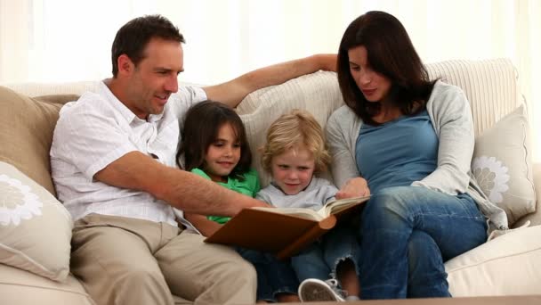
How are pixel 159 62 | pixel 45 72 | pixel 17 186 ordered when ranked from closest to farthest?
pixel 17 186, pixel 159 62, pixel 45 72

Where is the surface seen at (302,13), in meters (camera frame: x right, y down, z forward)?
(0.16, -0.70, 8.45)

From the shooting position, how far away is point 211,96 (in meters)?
5.73

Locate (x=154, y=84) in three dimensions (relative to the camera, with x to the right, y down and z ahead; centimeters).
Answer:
(-34, -20, 496)

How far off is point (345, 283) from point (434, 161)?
0.80 m

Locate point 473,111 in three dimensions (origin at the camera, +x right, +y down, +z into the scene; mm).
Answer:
(692, -138, 5684)

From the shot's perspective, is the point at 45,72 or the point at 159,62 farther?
the point at 45,72

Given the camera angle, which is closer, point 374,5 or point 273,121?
point 273,121

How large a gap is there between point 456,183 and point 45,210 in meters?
1.35

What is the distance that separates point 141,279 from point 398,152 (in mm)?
1442

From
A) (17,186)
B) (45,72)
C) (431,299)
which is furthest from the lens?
(45,72)

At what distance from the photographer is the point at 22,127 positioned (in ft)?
15.7

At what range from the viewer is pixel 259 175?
5.54 metres

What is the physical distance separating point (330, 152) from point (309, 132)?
0.23m

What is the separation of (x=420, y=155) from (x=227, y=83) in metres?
0.95

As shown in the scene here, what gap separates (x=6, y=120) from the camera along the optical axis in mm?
4742

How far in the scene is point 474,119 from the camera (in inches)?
223

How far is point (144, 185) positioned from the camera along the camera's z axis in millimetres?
4586

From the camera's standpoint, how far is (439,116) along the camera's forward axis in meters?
5.26

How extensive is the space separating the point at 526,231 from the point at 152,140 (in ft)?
3.74

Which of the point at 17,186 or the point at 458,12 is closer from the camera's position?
the point at 17,186

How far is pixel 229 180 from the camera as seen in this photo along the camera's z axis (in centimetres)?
534

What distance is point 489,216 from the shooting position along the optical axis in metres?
5.03
